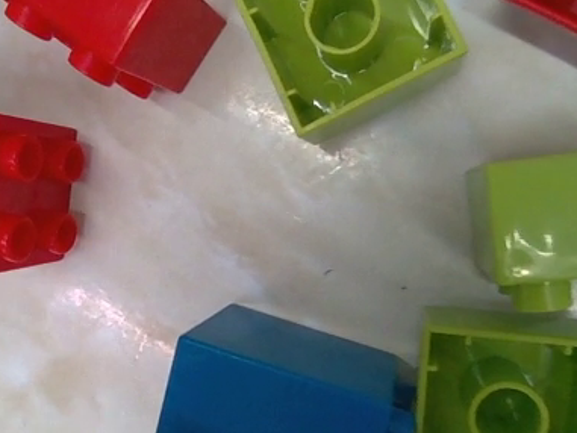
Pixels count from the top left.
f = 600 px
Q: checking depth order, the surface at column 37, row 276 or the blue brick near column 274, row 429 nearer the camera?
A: blue brick near column 274, row 429
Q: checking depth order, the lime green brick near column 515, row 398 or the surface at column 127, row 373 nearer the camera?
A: lime green brick near column 515, row 398
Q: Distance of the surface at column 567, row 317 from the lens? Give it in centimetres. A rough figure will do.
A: 12
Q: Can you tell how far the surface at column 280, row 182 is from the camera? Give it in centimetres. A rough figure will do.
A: 13
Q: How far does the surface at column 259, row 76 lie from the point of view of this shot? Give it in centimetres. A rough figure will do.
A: 13
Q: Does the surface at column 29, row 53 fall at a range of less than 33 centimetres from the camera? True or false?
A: true
